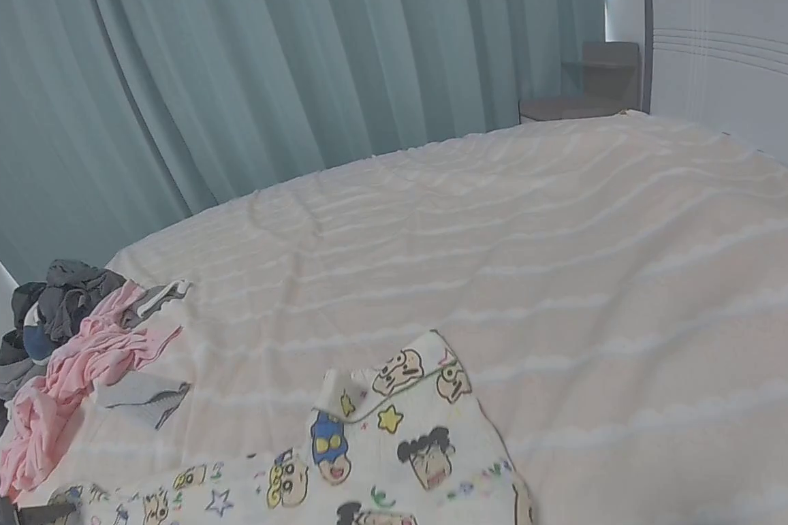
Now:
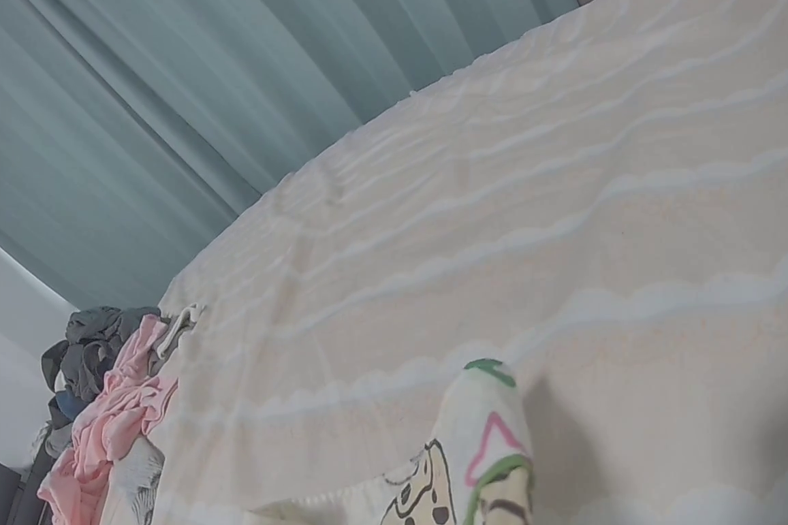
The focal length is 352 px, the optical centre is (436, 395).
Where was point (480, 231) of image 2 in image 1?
[418, 278]
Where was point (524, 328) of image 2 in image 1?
[434, 320]
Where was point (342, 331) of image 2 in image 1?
[340, 313]
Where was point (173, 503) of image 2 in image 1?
[212, 395]
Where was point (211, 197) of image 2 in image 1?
[169, 186]
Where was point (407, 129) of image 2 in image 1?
[372, 192]
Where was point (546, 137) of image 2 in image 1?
[460, 234]
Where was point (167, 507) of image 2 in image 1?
[206, 397]
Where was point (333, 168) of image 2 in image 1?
[307, 203]
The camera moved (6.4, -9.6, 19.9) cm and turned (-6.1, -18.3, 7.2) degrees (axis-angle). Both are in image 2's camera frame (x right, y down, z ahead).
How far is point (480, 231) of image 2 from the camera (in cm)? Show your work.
Match in image 1: (418, 278)
Lens distortion: too large to triangulate
Depth ~ 19.8 cm
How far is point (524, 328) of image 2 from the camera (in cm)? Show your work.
Match in image 1: (434, 320)
Lens distortion: small
With the camera's turn undone = (434, 320) rotated by (6.1, 18.3, -7.2) degrees = (539, 268)
Parallax in y = 268 - 328 = -60 px
Pixels from centre = 268 - 395 = -127 px
Depth = (focal length * move down - pixels from centre * move ahead) / parallax = (352 * (-9.6) - (-127) * 19.9) / (-60) = (-3379.2 - (-2527.3)) / (-60) = -851.9 / (-60) = 14.2 cm
